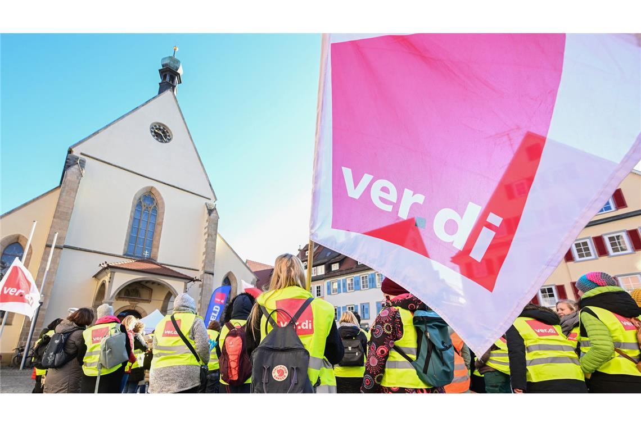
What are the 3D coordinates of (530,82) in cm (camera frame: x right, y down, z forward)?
(107, -67, 178)

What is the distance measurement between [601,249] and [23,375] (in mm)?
27707

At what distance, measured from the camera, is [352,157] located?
2.38m

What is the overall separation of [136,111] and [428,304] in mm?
24958

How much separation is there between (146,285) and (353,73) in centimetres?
2017

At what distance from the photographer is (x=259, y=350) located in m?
2.19

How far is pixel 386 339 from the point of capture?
255cm

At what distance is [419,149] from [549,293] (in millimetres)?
23034

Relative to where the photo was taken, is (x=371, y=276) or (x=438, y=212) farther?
(x=371, y=276)

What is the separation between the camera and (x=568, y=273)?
784 inches

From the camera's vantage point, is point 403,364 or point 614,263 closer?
point 403,364

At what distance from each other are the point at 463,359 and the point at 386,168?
2802 millimetres

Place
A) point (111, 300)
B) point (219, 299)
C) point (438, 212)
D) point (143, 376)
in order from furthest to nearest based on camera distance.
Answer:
point (111, 300), point (219, 299), point (143, 376), point (438, 212)

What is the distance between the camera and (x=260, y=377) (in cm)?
214

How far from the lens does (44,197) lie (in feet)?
59.3

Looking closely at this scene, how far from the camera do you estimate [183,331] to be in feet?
12.4

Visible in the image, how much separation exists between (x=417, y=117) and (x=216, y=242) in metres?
21.9

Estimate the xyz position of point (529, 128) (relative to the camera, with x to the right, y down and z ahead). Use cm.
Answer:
(103, -42, 171)

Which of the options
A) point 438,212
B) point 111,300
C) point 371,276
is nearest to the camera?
point 438,212

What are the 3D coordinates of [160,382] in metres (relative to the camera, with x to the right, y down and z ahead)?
(-1.67, 1.76, 3.62)

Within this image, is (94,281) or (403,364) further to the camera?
(94,281)

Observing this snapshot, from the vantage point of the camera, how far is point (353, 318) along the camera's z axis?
200 inches

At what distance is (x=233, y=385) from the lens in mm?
3412
